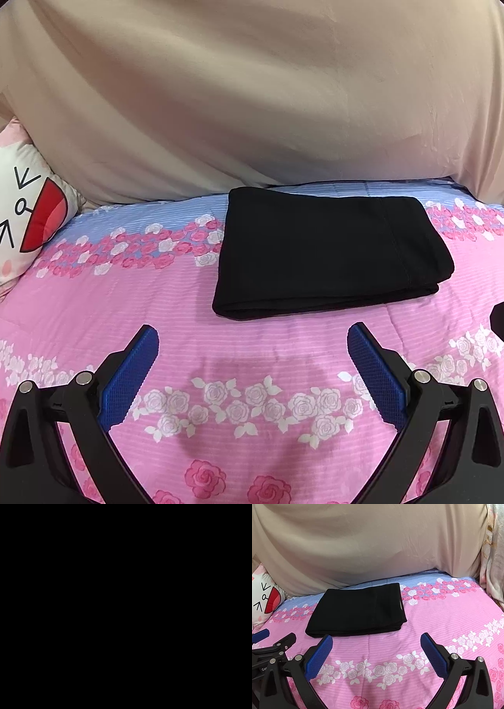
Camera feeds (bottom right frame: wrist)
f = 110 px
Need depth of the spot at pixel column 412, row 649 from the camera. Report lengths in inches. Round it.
Depth: 8 inches.
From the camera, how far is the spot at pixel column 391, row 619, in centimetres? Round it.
25 centimetres, roughly.
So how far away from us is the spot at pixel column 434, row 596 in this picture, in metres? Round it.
That's 0.35 metres.
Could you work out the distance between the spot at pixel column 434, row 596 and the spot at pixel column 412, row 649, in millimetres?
I get 227 millimetres.
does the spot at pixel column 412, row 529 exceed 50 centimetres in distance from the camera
No
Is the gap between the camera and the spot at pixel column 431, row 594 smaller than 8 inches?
No
